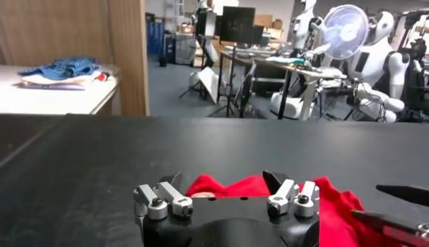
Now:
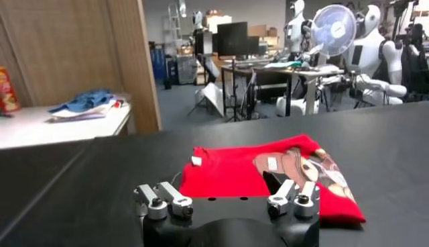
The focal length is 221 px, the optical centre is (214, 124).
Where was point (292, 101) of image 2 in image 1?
[288, 98]
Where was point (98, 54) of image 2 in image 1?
[88, 17]
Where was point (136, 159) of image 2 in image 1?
[110, 148]
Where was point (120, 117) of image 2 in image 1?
[103, 91]
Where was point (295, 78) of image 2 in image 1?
[294, 76]
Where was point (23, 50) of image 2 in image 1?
out of view
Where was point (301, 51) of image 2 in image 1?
[304, 48]
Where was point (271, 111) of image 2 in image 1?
[264, 106]
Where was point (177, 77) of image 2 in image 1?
[174, 56]
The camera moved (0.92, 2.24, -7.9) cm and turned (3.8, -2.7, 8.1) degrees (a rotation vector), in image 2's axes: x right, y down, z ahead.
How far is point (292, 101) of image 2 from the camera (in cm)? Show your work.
Same point in image 1: (288, 98)
Lens distortion: small
With the camera's turn undone = (288, 98) rotated by (-3.8, 2.7, -8.1) degrees = (296, 101)
Parallax in x = 296 - 292 = 4 px, too small to triangulate
Depth ≈ 301.9 cm
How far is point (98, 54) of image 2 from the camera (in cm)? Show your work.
Same point in image 1: (88, 17)
Lens distortion: small
With the camera's turn undone = (88, 17) rotated by (-3.8, 2.7, -8.1) degrees = (93, 54)
Parallax in x = 93 - 98 = -5 px, too small to triangulate
Depth ≈ 130.5 cm
